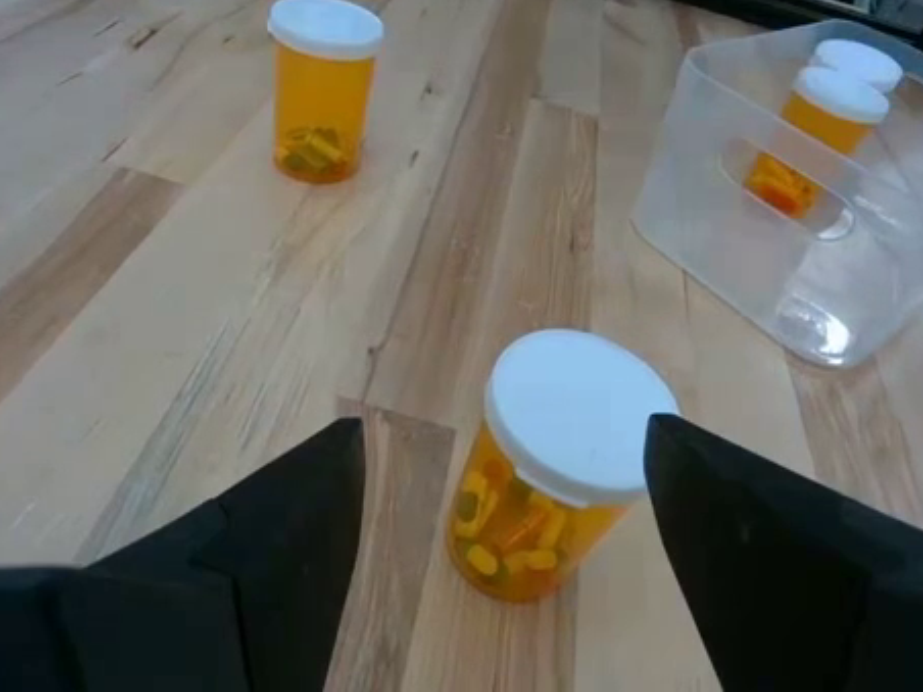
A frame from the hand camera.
The pill bottle near (x=554, y=480) measures 3.9 cm across.
Looking through the camera, the pill bottle near (x=554, y=480) is about 14.2 cm away.
The estimated length of the pill bottle near (x=554, y=480) is 7.7 cm.
The depth of the white cap near (x=576, y=394) is 15.5 cm.
